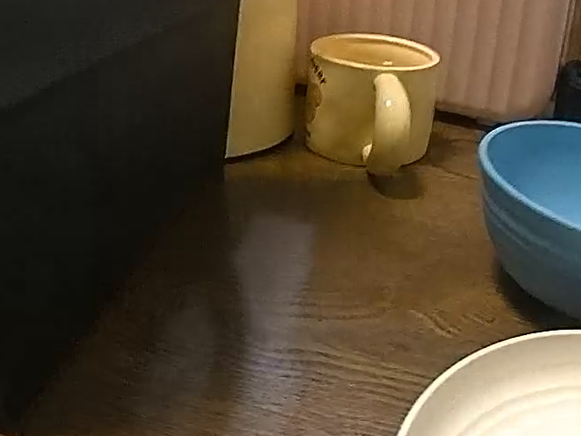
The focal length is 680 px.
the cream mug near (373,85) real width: 93 millimeters.
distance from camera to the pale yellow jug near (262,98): 467 millimeters.
